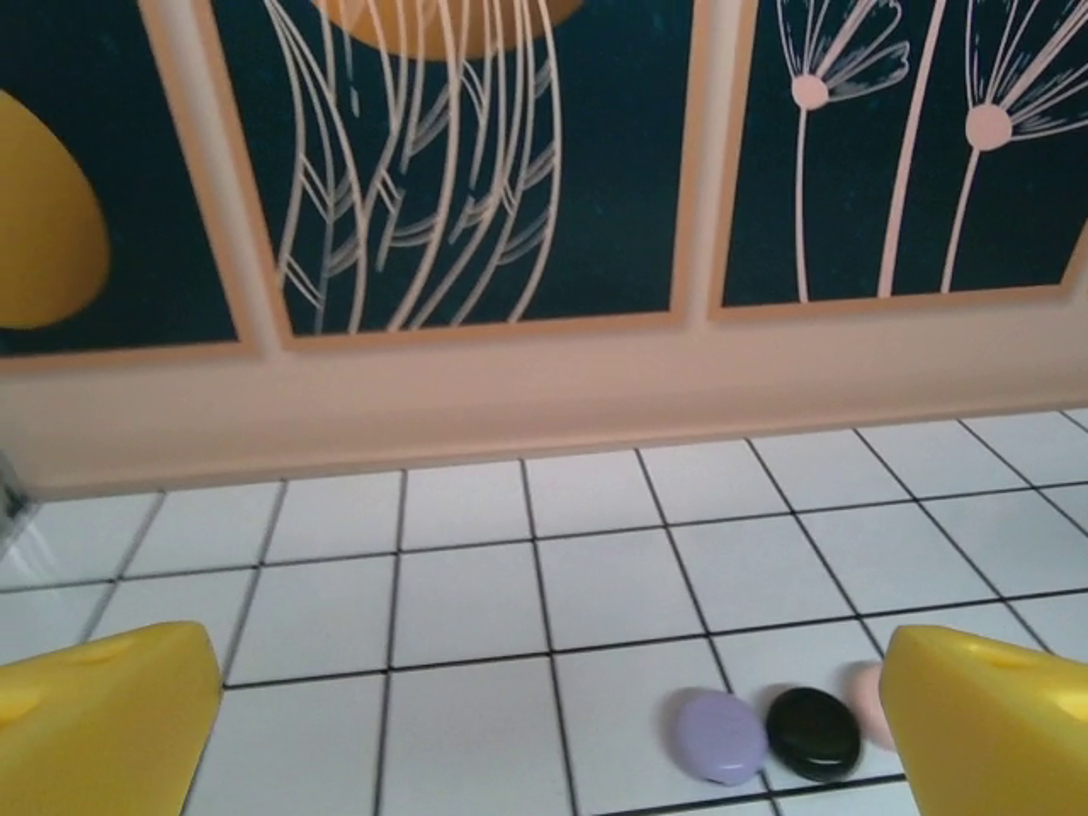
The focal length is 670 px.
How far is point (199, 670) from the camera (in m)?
0.091
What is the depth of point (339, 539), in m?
0.505
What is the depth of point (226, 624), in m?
0.441
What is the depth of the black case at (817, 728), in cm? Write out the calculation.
True size ≈ 4.5 cm
Edge pixels: (789, 767), (839, 700)
Size in the image = √((839 − 789)² + (767 − 700)²) = 84 px
Depth = focal length × true size ÷ size in the image = 670 × 4.5 ÷ 84 = 35.9 cm
